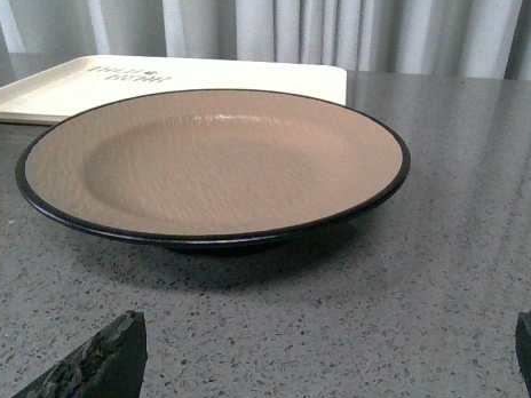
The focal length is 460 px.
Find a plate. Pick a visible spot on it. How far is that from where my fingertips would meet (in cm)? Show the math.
Where the fingertips would meet: at (320, 325), depth ~ 10.0 cm
Plate: at (196, 168), depth ~ 30.6 cm
Forward = object depth - fingertip depth = 30.6 - 10.0 = 20.6 cm
Right of the fingertips ~ -6.7 cm
Down from the fingertips ~ -5.9 cm
Distance = sqrt(forward**2 + right**2 + down**2) = sqrt(20.6**2 + (-6.7)**2 + (-5.9)**2) = 22.5 cm
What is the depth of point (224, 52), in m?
0.734
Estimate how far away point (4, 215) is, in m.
0.292
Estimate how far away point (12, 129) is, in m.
0.430
